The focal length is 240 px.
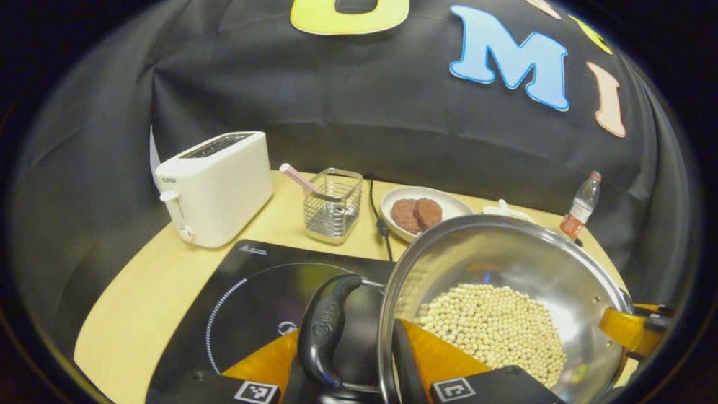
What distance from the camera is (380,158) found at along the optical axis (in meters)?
0.597

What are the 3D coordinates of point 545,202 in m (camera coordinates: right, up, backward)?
(0.585, 0.020, -0.551)

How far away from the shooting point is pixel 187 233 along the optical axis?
1.070 feet

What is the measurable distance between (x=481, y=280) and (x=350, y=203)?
269 mm

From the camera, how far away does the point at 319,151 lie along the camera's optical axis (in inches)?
23.82

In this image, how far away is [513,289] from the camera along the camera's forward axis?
207 millimetres

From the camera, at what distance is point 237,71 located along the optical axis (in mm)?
475

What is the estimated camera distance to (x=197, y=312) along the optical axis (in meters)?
0.184

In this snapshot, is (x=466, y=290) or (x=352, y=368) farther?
(x=466, y=290)

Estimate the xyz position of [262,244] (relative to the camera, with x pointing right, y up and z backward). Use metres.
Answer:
(-0.136, -0.065, -0.298)

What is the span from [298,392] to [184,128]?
827 millimetres

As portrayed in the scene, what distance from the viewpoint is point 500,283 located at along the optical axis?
21.4 cm

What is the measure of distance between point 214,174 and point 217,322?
10.06 inches

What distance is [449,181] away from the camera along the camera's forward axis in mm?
597

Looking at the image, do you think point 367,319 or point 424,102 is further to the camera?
point 424,102

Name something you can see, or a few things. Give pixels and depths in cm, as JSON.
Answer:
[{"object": "induction cooktop", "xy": [236, 307], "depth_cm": 20.2}, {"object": "soybean-filled pot", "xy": [524, 272], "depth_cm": 21.0}]

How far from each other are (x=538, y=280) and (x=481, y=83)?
0.504m

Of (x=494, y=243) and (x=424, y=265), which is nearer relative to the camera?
(x=424, y=265)
